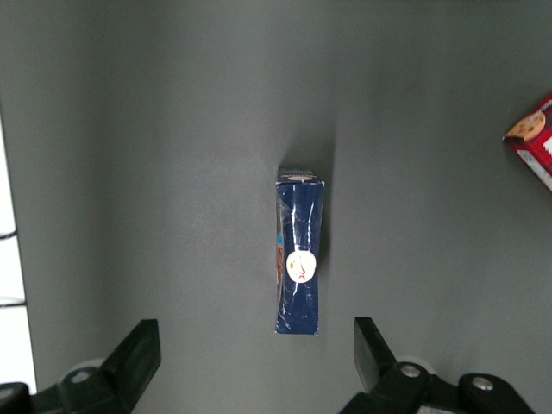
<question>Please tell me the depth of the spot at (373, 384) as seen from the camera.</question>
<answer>114 millimeters.</answer>
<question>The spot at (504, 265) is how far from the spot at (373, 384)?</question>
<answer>408 millimeters.</answer>
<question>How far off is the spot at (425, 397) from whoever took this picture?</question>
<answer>95 millimeters.</answer>
